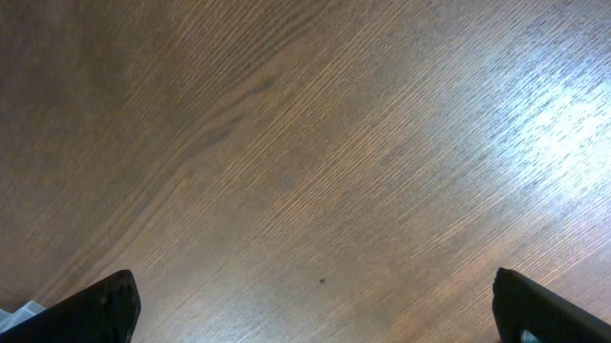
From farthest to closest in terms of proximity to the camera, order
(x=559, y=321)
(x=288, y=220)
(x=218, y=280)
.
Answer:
(x=218, y=280), (x=288, y=220), (x=559, y=321)

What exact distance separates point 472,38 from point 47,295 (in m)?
0.418

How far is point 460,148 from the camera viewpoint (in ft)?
0.860

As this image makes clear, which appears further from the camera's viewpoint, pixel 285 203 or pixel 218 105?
pixel 285 203

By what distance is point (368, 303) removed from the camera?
0.317 m

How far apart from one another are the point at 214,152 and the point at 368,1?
154 millimetres

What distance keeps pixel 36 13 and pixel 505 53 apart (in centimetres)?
32.3

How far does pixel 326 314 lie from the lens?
32.3 cm

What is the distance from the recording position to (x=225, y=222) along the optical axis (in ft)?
0.962

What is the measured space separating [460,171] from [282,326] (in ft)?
0.688

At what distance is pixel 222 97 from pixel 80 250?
0.627 feet

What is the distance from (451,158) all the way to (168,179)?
21.9 centimetres

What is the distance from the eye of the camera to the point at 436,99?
250 mm

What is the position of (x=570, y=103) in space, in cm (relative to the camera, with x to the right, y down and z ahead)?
(18.8, -4.8, 24.7)

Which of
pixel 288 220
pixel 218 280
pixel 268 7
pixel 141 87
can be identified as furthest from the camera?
pixel 218 280

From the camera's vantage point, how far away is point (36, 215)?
0.979 feet

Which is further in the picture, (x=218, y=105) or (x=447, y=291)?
(x=447, y=291)

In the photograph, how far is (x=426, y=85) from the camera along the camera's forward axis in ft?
0.809

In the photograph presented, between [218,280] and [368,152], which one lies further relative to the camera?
[218,280]

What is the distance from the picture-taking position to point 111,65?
25.0cm

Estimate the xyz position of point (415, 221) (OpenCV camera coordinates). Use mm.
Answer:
(88, 40, 286)

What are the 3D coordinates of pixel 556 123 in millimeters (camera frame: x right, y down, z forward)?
(183, -35, 253)

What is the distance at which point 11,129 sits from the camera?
271 millimetres
